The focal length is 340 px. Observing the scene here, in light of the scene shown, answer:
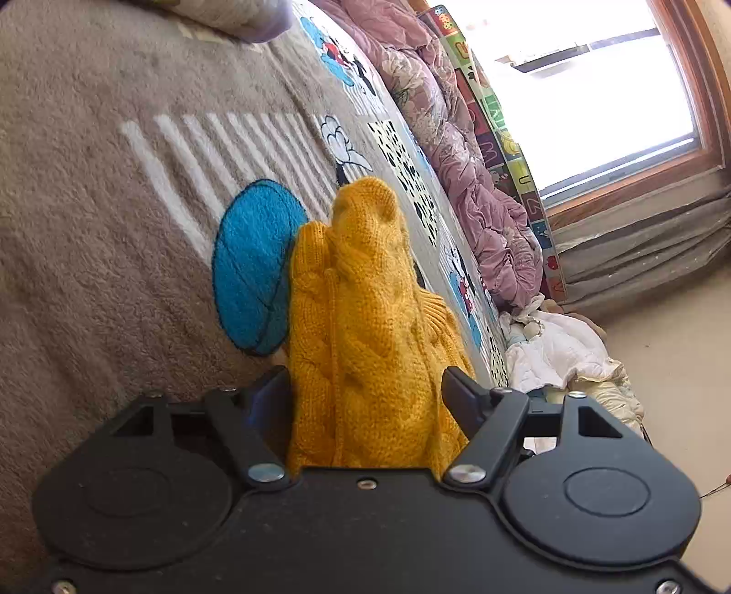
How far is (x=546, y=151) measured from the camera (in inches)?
60.07

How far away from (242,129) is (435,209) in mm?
706

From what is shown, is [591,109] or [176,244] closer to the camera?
[176,244]

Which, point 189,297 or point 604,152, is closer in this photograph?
point 189,297

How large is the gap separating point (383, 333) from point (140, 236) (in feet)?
0.34

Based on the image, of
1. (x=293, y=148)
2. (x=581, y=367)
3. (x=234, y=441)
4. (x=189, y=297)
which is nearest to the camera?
(x=234, y=441)

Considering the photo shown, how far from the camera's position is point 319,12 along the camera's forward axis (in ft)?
2.06

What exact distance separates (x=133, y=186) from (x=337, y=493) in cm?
13.7

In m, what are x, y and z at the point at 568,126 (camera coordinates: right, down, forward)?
(1.076, -0.896, 1.425)

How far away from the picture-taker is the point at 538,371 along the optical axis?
40.42 inches

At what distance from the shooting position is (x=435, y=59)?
1174 millimetres

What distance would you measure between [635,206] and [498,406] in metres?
2.04

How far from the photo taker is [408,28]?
1093 mm

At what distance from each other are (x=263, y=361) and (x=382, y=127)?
2.140ft

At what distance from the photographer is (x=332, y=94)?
415mm

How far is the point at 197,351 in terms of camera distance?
12.1 cm

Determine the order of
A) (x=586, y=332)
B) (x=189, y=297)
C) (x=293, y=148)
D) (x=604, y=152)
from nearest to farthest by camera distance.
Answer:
(x=189, y=297) < (x=293, y=148) < (x=586, y=332) < (x=604, y=152)

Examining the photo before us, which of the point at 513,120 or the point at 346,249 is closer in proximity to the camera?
the point at 346,249

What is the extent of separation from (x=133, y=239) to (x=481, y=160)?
164.7 centimetres

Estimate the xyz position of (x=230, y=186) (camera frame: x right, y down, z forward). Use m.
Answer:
(-0.076, -0.060, 0.173)

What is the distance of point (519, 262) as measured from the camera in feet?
4.73

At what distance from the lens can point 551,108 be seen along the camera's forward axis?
1392 mm

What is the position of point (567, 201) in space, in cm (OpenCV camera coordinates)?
(111.3, -51.6, 161.2)
